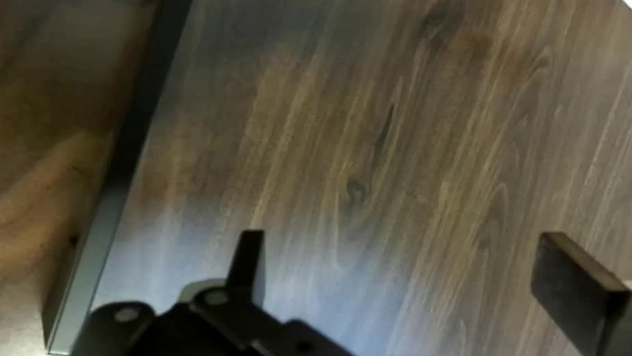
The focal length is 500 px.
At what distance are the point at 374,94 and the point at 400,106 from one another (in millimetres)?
18

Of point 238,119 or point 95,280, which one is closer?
point 95,280

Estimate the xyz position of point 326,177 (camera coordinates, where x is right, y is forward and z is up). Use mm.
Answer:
(5, 235, 0)

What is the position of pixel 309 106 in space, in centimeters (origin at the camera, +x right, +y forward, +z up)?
(-0.3, 22.4, 3.2)

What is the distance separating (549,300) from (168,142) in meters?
0.142

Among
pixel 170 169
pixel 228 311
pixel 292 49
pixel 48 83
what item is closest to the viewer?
pixel 228 311

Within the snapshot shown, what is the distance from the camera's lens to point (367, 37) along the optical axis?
9.25 inches

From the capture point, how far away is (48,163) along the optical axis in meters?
0.172

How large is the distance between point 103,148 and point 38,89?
0.093 feet

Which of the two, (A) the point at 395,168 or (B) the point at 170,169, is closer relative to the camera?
(B) the point at 170,169

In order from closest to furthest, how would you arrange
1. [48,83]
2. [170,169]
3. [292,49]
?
1. [48,83]
2. [170,169]
3. [292,49]

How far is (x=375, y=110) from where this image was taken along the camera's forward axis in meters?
0.245

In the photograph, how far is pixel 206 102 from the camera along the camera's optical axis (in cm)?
19.7

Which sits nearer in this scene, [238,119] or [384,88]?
[238,119]

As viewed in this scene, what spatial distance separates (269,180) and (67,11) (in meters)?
0.098

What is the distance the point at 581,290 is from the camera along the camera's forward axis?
135 mm

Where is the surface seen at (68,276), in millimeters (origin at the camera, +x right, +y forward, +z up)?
(-88, 175, -35)

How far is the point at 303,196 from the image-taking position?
229 mm

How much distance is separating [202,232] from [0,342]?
8.0 cm

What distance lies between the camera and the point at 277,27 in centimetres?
20.9

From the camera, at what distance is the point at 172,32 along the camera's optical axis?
0.605ft

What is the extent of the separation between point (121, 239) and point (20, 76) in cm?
6.5

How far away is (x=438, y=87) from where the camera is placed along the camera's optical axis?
266 millimetres
